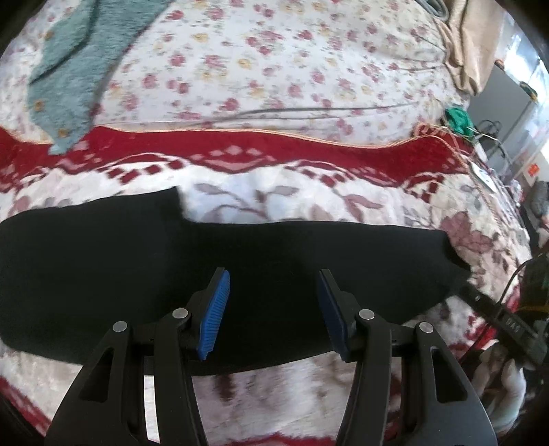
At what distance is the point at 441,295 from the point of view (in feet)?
0.674

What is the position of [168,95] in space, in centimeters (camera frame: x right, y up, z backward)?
(-17.8, 22.1, -28.1)

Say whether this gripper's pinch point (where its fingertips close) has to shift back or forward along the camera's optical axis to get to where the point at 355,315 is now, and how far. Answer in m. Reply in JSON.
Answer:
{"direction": "back", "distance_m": 0.054}

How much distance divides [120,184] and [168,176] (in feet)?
0.208

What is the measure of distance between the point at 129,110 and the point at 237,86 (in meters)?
0.200

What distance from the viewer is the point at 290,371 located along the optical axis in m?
0.139

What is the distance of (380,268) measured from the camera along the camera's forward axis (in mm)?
193

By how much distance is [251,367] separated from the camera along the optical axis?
13.0 centimetres

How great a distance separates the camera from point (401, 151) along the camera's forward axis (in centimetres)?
42.1

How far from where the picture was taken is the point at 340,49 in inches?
12.92

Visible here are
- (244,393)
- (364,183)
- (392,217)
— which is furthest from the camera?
(364,183)

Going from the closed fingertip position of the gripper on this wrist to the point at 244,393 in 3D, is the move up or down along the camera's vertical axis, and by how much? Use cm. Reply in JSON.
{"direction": "down", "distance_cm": 9.5}

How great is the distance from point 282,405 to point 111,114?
48.0 centimetres

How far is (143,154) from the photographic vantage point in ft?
0.829

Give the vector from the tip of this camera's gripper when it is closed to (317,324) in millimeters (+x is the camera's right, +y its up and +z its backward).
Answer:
(36, -43, -18)

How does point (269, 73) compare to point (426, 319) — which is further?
point (269, 73)

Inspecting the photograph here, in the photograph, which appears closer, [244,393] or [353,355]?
[353,355]

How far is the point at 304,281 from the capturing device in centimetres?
16.3

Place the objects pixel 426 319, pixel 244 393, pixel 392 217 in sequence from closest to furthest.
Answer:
pixel 244 393 < pixel 426 319 < pixel 392 217

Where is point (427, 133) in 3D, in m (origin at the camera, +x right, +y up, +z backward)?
(0.403, 0.235, -0.397)

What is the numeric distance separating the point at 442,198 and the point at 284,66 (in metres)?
0.419

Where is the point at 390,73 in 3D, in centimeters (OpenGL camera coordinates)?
(30.1, 38.3, -36.8)

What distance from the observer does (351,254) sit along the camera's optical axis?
190 mm

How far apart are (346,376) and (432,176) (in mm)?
447

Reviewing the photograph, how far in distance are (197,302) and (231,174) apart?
202 mm

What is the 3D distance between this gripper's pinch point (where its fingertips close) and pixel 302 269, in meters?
0.045

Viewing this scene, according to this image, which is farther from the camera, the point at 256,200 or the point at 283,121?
the point at 283,121
